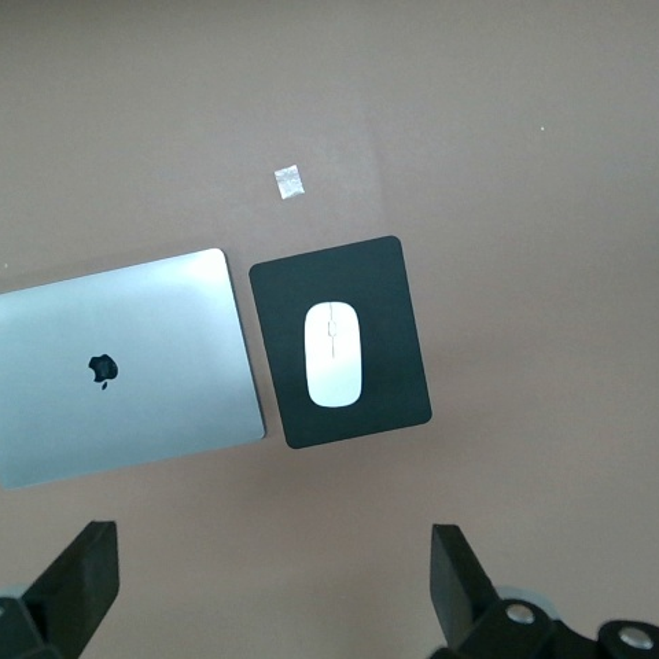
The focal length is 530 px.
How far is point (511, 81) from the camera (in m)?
0.533
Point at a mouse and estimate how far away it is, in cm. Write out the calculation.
Pixel: (334, 357)
Endpoints: (330, 301), (336, 406)
Apparent size = √((336 - 330)² + (406 - 301)²) = 105 px
True size ≈ 11.3 cm
Distance from the camera = focal length · true size / apparent size = 530 · 11.3 / 105 = 57.0 cm
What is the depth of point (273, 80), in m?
0.536
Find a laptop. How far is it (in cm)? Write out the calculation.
Pixel: (110, 370)
Endpoints: (86, 276), (126, 465)
Apparent size = √((126 - 86)² + (465 - 276)²) = 193 px
True size ≈ 21.1 cm
Distance from the camera = focal length · true size / apparent size = 530 · 21.1 / 193 = 57.9 cm
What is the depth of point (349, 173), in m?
0.547
